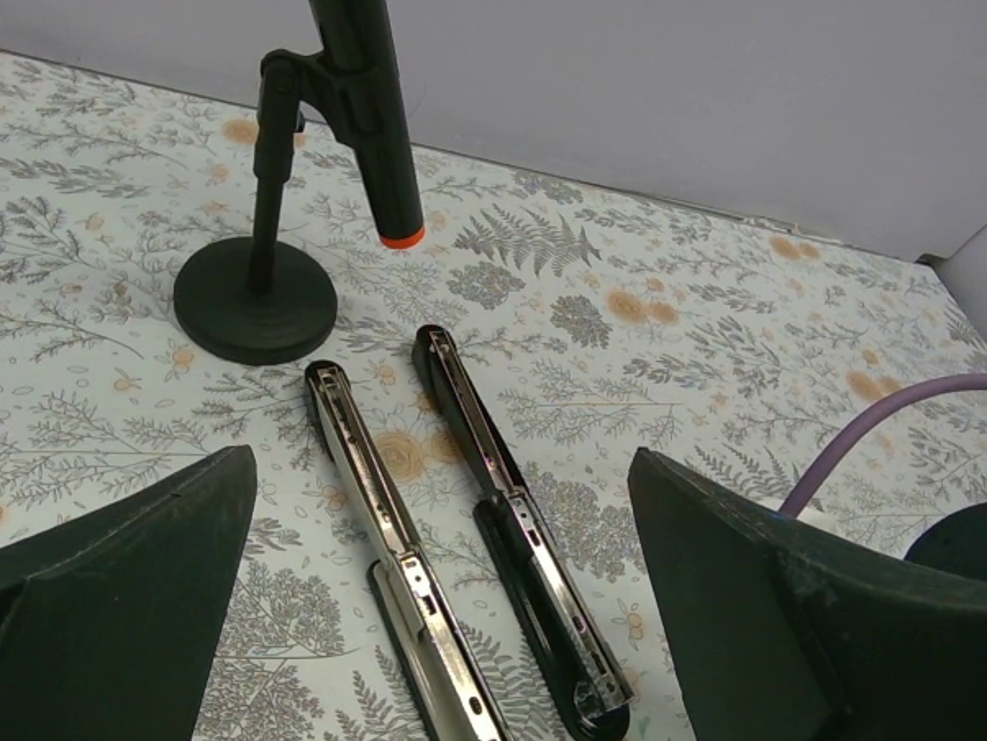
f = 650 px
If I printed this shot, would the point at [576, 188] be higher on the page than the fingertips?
yes

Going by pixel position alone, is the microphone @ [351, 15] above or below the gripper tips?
above

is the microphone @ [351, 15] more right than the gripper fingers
no

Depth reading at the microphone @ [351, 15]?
307 mm

